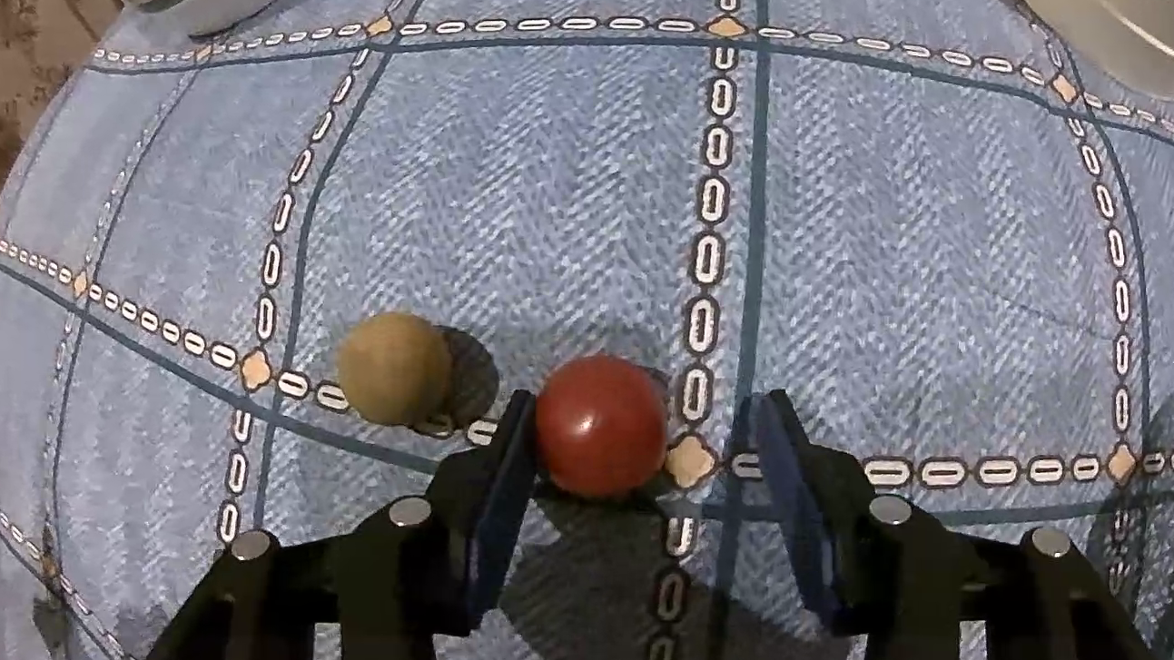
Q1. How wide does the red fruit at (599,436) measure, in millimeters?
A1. 26

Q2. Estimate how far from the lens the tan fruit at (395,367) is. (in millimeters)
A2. 113

